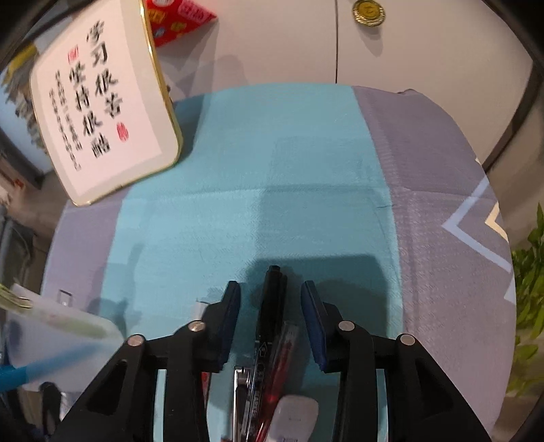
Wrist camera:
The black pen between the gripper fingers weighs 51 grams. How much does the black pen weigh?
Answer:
51 grams
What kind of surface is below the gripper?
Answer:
A blue and purple cloth-like surface
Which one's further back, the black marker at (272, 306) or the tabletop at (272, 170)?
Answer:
the tabletop
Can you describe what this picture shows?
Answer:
A black two-fingered gripper is held over some pens on a blue and purple surface, with a white sign with black writing on the left and green leaves on the right.
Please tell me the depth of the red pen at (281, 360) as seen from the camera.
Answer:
about 10.5 cm
